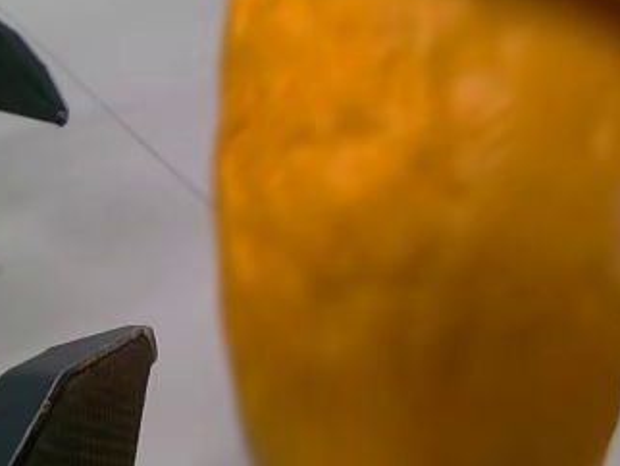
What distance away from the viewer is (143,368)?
90 millimetres

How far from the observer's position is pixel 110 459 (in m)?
0.083

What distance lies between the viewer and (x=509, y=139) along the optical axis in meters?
0.074

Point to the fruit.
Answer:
(432,274)

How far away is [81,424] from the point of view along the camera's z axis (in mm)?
75

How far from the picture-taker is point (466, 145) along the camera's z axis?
0.241ft

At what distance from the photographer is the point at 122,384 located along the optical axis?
0.284 ft

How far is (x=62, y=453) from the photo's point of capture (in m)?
0.071

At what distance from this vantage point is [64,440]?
0.234 ft
